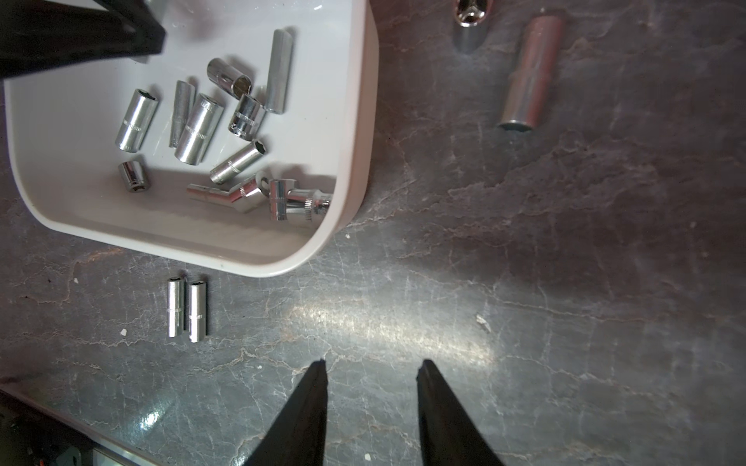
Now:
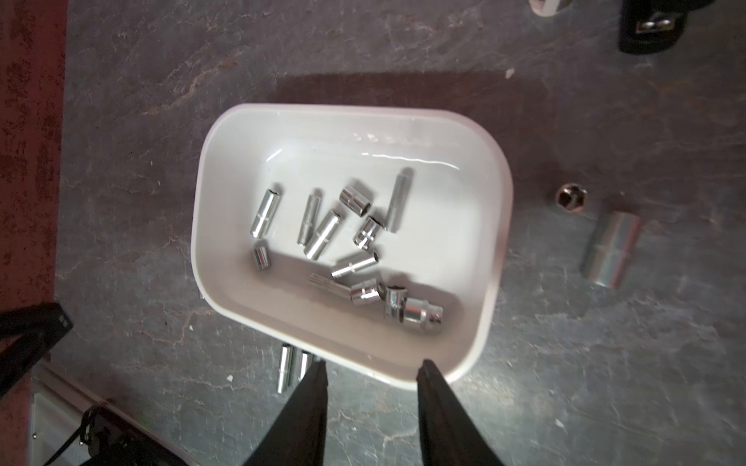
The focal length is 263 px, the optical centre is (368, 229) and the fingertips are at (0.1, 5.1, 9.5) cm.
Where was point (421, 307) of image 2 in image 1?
[307, 195]
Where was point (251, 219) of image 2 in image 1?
[116, 127]
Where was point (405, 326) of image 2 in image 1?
[294, 224]
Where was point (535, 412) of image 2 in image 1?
[453, 311]
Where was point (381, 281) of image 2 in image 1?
[268, 177]
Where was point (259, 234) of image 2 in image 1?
[128, 146]
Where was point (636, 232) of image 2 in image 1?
[557, 43]
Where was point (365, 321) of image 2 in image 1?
[253, 230]
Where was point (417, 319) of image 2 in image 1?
[300, 209]
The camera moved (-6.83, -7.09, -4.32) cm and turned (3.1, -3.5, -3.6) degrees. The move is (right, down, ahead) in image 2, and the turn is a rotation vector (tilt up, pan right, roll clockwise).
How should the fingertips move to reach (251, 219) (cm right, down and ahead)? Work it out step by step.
Same point in image 1: (116, 127)
Lens distortion: small
Without the rotation = (116, 127) rotated by (-3.1, 3.5, 3.6) degrees = (155, 134)
Parallax in x = 155 − 251 = -96 px
Pixels from centre = 155 − 368 = -213 px
Depth = (focal length × move right − pixels from centre × move ahead) / parallax = (263 × (-6.83) − (-213) × (-4.32)) / (-96) = (-1796.29 − 920.16) / (-96) = -2716.45 / (-96) = 28.3 cm
Right of the camera = (x − centre x) × depth / focal length = (251 − 368) × 28.3 / 263 = -12.6 cm
Down from the camera = (y − centre y) × depth / focal length = (219 − 229) × 28.3 / 263 = -1.1 cm
From the fingertips = (right, down, depth) − fingertips = (-12.6, -1.1, 28.3) − (0.1, 5.1, 9.5) = (-12.7, -6.2, 18.8) cm
Would closing now pinch that exact spot? no
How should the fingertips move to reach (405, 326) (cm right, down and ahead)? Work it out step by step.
Same point in image 1: (294, 224)
Lens distortion: small
Without the rotation = (294, 224) rotated by (-3.1, 3.5, 3.6) degrees = (311, 234)
Parallax in x = 311 − 405 = -94 px
Pixels from centre = 311 − 368 = -57 px
Depth = (focal length × move right − pixels from centre × move ahead) / parallax = (263 × (-6.83) − (-57) × (-4.32)) / (-94) = (-1796.29 − 246.24) / (-94) = -2042.53 / (-94) = 21.7 cm
Right of the camera ≈ 3.1 cm
Down from the camera ≈ 7.5 cm
From the fingertips = (right, down, depth) − fingertips = (3.1, 7.5, 21.7) − (0.1, 5.1, 9.5) = (3.0, 2.4, 12.2) cm
Would closing now pinch that exact spot? no
